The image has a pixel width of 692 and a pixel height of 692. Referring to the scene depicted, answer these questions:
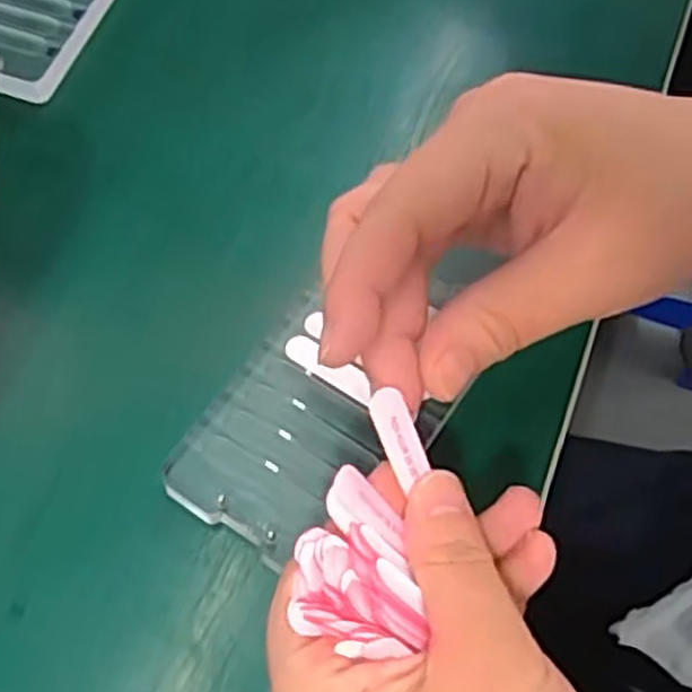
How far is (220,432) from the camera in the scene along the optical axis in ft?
0.912

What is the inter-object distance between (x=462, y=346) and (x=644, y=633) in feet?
0.807

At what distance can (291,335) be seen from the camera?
0.978 ft

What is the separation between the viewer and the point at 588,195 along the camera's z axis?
226 millimetres

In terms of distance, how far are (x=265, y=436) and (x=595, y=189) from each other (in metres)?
0.124

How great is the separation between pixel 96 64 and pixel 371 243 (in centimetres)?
20.2

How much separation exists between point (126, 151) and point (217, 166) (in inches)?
1.48

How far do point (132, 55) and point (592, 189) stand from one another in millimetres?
220

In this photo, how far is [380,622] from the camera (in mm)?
201

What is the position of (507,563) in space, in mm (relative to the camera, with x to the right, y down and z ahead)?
(43, 61, 238)

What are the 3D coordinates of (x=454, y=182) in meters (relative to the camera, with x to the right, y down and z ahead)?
(0.025, -0.040, 0.219)

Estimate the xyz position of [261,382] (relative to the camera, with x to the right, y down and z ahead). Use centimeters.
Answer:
(-3.0, 1.3, 28.8)

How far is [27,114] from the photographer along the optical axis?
35.0 centimetres

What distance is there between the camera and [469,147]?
21.8 centimetres

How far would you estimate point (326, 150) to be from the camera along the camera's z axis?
1.137 ft

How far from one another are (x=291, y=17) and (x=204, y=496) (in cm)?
22.1

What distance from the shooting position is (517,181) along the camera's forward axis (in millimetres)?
223

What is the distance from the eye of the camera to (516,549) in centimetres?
23.8
